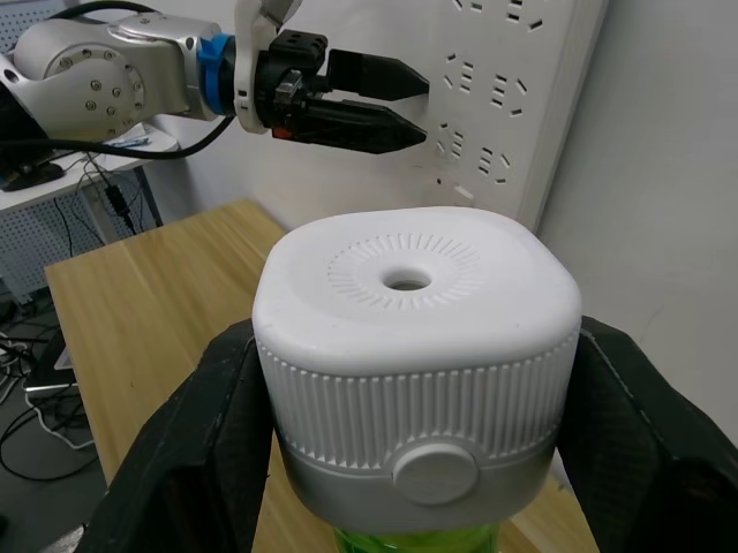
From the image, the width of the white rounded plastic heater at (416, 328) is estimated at 4.8 cm.
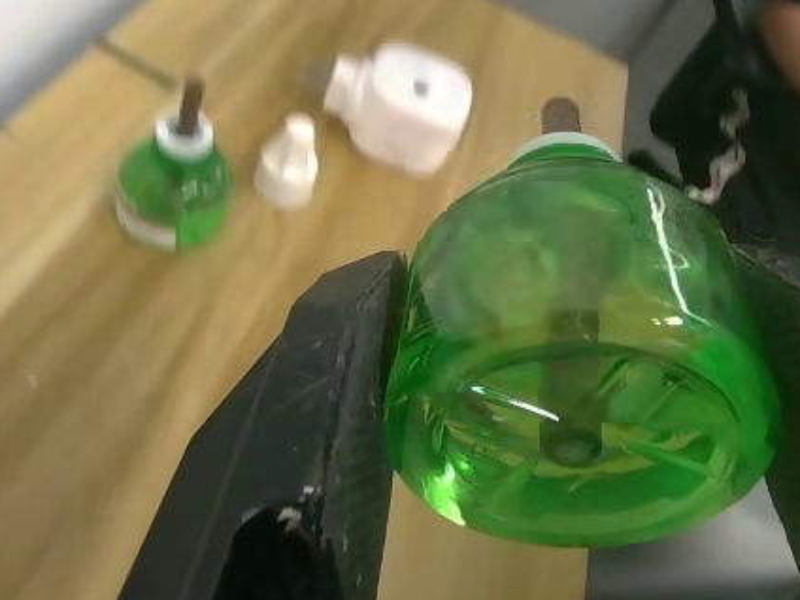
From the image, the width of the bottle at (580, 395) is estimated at 4.7 cm.
